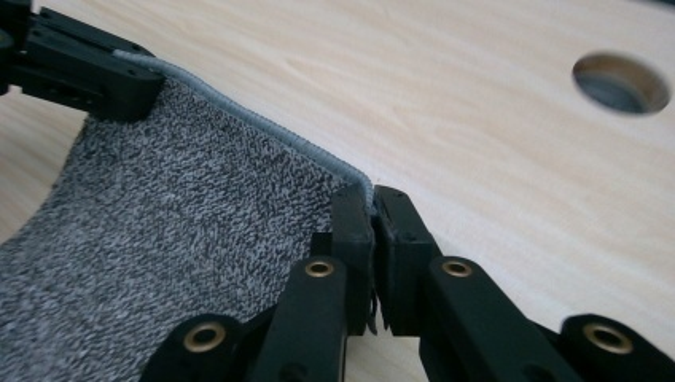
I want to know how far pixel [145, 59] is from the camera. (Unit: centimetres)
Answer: Pixel [145, 59] sits about 14.2 cm away.
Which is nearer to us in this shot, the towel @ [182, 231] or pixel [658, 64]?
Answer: The towel @ [182, 231] sits closer.
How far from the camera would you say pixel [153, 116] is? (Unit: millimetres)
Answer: It's about 150 mm away.
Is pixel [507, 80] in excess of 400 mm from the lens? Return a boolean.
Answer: False
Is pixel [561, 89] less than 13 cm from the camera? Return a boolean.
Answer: False
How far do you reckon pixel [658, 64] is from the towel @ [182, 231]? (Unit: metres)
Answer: That's roughly 0.268 m.
